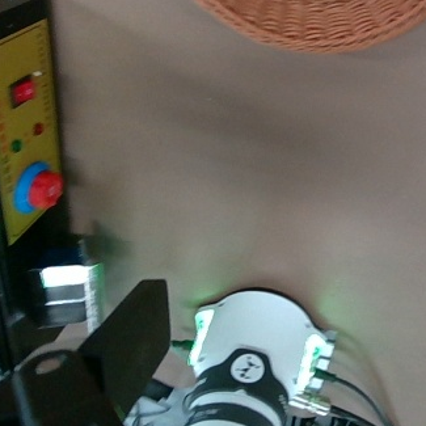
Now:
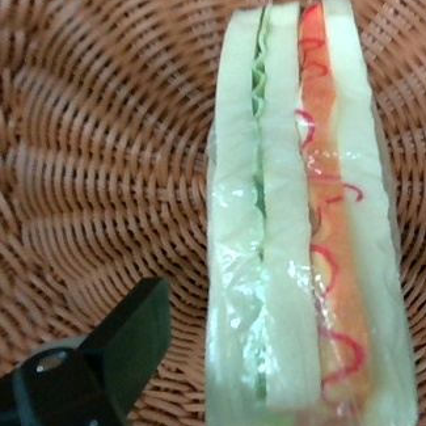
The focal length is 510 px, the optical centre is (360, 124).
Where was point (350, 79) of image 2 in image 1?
out of view
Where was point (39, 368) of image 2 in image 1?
on the gripper
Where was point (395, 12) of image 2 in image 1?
out of view
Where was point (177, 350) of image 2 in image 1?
out of view
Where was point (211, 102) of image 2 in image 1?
out of view
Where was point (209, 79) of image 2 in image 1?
out of view
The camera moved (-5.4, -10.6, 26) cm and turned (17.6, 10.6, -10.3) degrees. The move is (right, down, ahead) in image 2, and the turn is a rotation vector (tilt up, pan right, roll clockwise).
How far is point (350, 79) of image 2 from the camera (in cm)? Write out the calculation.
In image 1: out of view, so can't triangulate
Depth ≈ 16.6 cm
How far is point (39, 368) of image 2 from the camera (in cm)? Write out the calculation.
In image 1: it moves with the camera, so can't triangulate
Depth ≈ 10.3 cm
